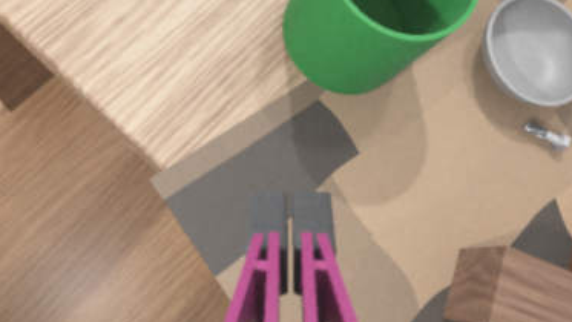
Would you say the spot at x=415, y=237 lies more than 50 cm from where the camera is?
no
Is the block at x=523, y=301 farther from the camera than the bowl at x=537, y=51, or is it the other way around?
the bowl
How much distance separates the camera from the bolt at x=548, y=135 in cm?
39.4 cm
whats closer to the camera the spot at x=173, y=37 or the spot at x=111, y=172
the spot at x=173, y=37
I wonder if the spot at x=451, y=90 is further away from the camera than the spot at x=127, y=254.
no
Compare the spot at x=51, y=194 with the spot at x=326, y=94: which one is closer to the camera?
the spot at x=326, y=94
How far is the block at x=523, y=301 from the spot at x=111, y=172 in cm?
82.6 cm
